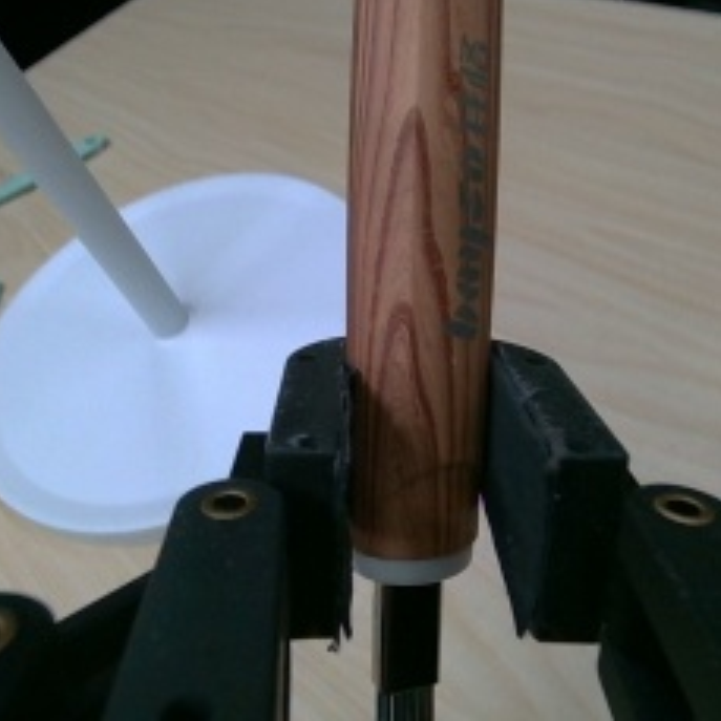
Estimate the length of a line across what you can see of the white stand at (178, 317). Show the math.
Actual size ~ 20.7 cm
Opposite edges: (12, 509), (296, 181)
Size in pixels = sqrt((296 - 12)**2 + (509 - 181)**2) = 434 px
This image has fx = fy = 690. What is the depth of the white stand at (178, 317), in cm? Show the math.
Distance = focal length * actual size / size in pixels = 690 * 20.7 / 434 = 32.9 cm
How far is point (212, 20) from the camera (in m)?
0.54
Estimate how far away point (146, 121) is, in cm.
46.9
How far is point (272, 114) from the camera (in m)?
0.43
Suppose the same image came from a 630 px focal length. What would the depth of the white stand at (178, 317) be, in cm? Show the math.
Distance = focal length * actual size / size in pixels = 630 * 20.7 / 434 = 30.0 cm
